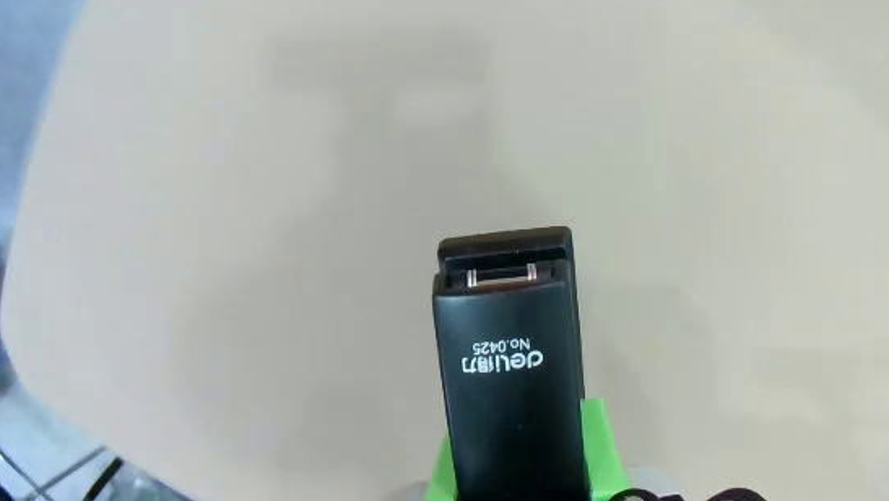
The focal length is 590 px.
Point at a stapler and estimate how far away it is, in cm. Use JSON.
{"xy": [511, 399], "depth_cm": 11.3}
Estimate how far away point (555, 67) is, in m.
0.209
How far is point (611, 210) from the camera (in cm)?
22.8
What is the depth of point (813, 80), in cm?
21.2
